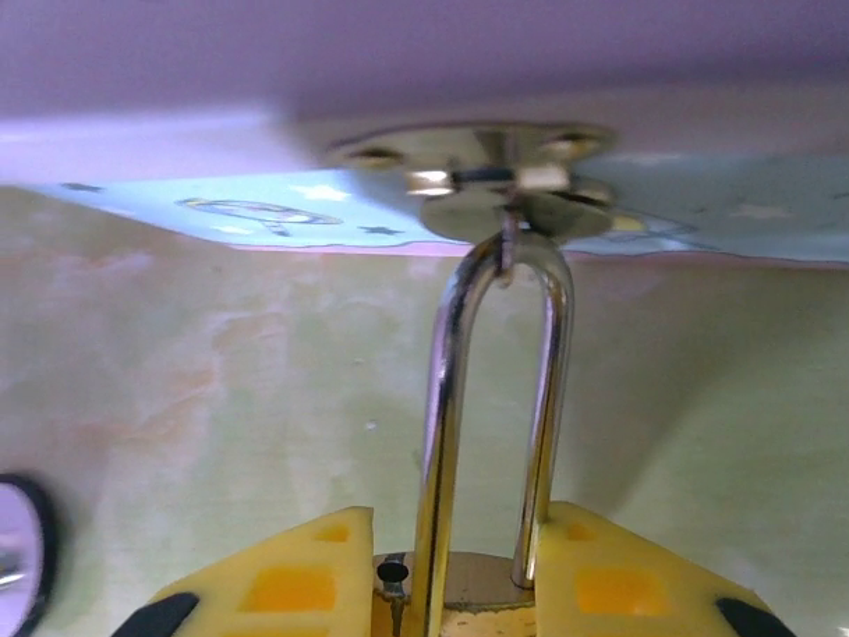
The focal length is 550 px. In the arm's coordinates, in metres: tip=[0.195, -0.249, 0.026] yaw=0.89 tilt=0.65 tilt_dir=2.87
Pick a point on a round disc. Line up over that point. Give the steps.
Round disc: pixel (29, 533)
Where the gripper would land: (472, 490)
Gap right in the image ≈ -0.116 m
Gap up in the image ≈ -0.019 m
Image right, in the arm's axes = (cos(yaw), sin(yaw)) = (cos(0.89), sin(0.89)) = (0.629, 0.777)
Image up, in the arm's axes = (-sin(yaw), cos(yaw)) = (-0.777, 0.629)
Move = gap right · image right + gap up · image up = -0.116 · (0.629, 0.777) + (-0.019) · (-0.777, 0.629) = (-0.058, -0.102) m
New position = tip + move = (0.195, -0.249) + (-0.058, -0.102) = (0.137, -0.351) m
Distance to move = √((-0.058)² + (-0.102)²) = 0.117 m
Lined up before moving (within 0.02 m)? 0.117 ≥ 0.02, so no
